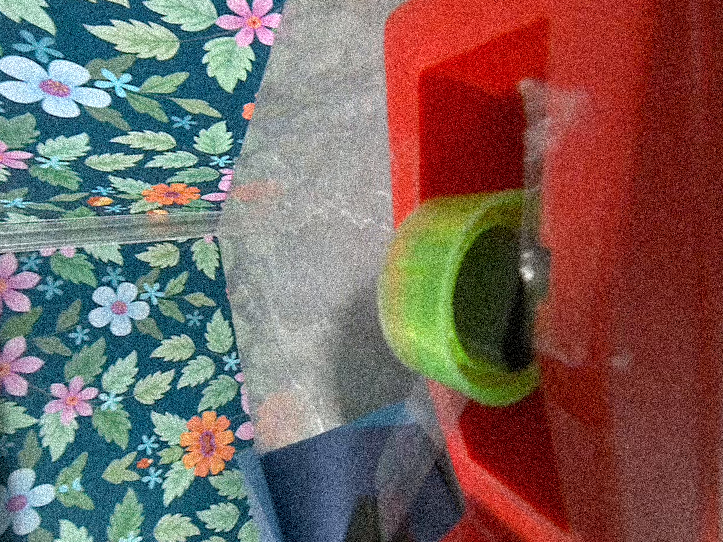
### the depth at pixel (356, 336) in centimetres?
Approximately 27.7 cm.

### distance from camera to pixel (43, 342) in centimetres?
Somewhere near 66.8 cm.

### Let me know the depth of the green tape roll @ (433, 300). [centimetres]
Around 6.9 cm.

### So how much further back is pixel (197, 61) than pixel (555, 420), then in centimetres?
34.8 cm farther.

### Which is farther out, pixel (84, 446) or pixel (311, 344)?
That's pixel (84, 446).

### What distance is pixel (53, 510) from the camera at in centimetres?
I'd say 62.3 cm.

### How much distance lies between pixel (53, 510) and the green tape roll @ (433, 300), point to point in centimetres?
I get 81.6 cm.

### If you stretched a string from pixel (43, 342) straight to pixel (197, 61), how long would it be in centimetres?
I get 53.5 cm.

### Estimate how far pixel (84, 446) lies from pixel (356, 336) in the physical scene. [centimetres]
I'd say 63.1 cm.

